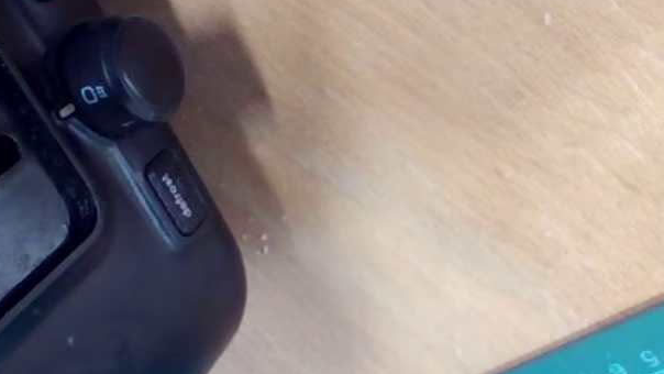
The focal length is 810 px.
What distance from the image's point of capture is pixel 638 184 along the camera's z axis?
0.935ft

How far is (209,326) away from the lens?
0.31 metres

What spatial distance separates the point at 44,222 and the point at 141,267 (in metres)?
0.04

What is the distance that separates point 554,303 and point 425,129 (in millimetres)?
89

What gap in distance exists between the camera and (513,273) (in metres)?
0.32

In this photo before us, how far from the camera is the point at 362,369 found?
38.7cm

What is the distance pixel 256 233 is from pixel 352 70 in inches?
3.85

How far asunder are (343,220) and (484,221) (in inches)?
2.39

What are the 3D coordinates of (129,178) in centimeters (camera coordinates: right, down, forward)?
(-7.0, -0.3, 27.9)

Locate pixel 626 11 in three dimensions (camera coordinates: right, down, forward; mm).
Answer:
(91, -54, 259)

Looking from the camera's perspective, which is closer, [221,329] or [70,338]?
[70,338]

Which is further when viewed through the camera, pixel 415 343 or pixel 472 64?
pixel 415 343

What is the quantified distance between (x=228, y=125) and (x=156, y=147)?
0.06 m

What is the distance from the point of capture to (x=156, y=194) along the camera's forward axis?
0.29 m

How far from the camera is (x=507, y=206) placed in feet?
1.02

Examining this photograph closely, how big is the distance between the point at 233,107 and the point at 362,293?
0.328ft

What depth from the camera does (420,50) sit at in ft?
0.96

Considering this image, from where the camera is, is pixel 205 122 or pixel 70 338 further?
pixel 205 122

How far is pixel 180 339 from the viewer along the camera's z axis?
29.2 centimetres

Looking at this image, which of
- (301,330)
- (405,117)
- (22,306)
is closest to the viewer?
(22,306)

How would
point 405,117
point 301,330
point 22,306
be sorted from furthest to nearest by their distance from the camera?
point 301,330 > point 405,117 > point 22,306

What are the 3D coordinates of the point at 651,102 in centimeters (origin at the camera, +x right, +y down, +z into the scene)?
(10.4, -2.7, 27.0)

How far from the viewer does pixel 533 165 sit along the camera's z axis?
297 millimetres
